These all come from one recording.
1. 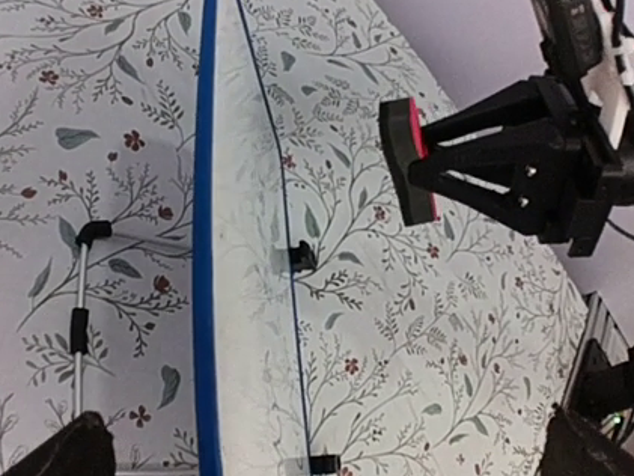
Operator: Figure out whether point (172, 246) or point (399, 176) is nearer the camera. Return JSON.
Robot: {"result": "point (399, 176)"}
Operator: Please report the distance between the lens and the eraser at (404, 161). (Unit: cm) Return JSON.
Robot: {"result_cm": 25.8}
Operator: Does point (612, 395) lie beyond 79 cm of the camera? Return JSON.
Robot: {"result": false}
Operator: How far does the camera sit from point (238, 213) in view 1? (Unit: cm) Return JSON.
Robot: {"result_cm": 20.0}
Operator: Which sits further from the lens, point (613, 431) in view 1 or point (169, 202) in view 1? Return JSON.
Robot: {"result": "point (613, 431) in view 1"}
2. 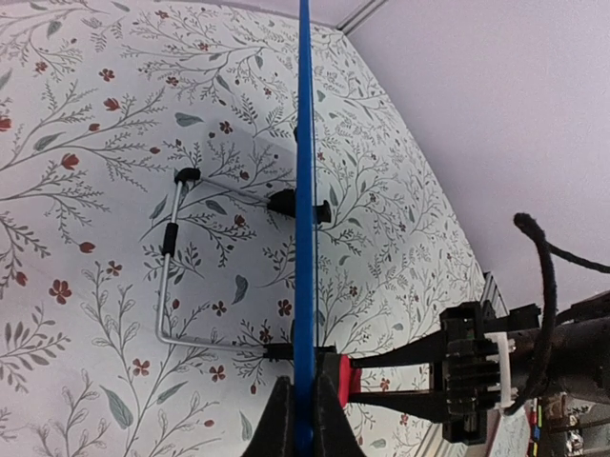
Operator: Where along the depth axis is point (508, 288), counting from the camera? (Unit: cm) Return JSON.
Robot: {"result_cm": 70.6}
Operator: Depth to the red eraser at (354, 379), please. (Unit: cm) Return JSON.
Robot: {"result_cm": 21.3}
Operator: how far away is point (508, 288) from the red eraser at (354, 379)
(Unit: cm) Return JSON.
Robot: {"result_cm": 69.6}
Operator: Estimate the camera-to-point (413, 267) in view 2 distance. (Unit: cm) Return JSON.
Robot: {"result_cm": 48.0}
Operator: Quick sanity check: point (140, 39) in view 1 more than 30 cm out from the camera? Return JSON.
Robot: {"result": true}
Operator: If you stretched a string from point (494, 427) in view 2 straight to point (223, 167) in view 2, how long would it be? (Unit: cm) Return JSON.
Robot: {"result_cm": 68.9}
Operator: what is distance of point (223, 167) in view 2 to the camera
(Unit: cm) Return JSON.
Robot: {"result_cm": 31.7}
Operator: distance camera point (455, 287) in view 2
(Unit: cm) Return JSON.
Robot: {"result_cm": 56.0}
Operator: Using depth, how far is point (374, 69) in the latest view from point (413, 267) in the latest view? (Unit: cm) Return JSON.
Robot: {"result_cm": 52.5}
